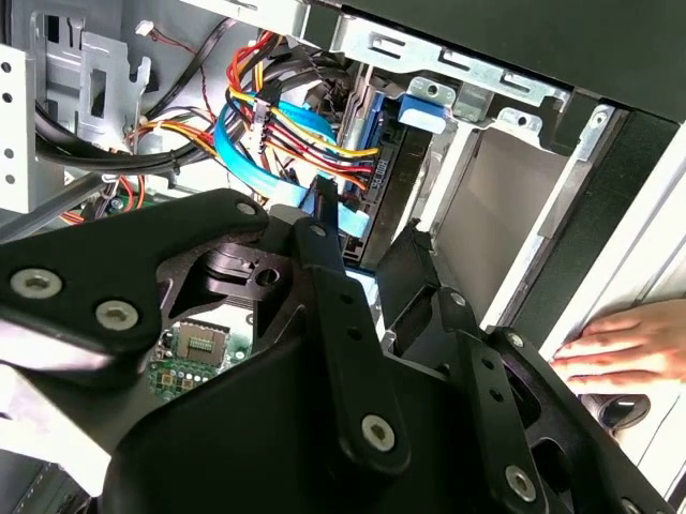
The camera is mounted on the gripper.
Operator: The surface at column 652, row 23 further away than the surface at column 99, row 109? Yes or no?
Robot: no
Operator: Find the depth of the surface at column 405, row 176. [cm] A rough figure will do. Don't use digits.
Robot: eighteen centimetres
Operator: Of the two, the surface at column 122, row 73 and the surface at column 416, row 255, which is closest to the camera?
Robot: the surface at column 416, row 255
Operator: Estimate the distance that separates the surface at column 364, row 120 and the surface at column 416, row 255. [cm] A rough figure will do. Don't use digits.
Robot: six centimetres
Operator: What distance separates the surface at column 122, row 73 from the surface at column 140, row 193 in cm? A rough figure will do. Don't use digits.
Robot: nine centimetres
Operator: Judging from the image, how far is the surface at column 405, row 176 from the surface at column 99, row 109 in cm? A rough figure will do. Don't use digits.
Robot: twenty centimetres
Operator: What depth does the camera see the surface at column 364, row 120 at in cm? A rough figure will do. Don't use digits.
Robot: seventeen centimetres
